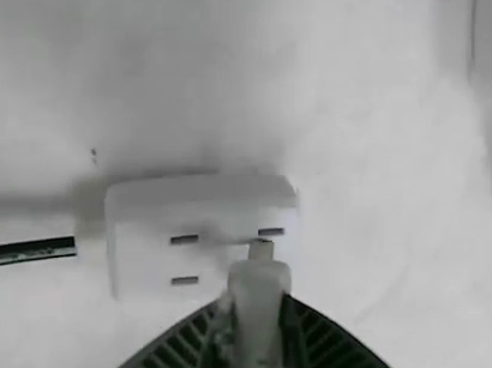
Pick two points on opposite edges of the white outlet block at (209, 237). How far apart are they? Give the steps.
Real span ≈ 5.1 cm
Edge pixels: (107, 237), (297, 237)
Span in pixels = 297 - 107 = 190 px
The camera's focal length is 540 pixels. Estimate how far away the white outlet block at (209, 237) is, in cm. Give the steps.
Distance from the camera = focal length · real span / span in pixels = 540 · 5.1 / 190 = 14.5 cm
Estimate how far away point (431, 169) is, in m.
0.167
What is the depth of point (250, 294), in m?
0.122
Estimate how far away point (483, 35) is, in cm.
15.0
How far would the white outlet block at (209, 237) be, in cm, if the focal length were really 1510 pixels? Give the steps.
Distance from the camera = focal length · real span / span in pixels = 1510 · 5.1 / 190 = 40.5 cm
